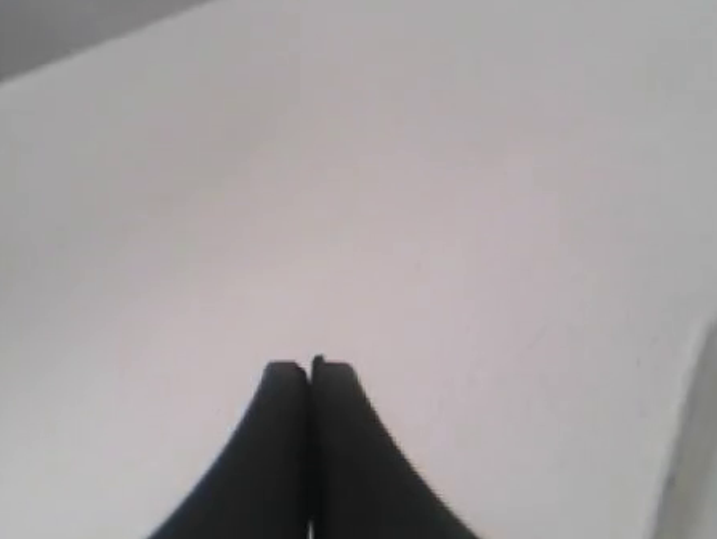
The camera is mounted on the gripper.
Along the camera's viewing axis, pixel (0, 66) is 103.5 cm out.
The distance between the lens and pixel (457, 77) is 49.2 cm.
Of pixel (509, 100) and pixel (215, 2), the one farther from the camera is pixel (215, 2).
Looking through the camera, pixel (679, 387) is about 38.1 cm away.
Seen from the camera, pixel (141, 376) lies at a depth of 43.3 cm.
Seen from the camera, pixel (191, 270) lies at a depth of 45.9 cm.
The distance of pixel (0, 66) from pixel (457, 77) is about 78.9 cm.
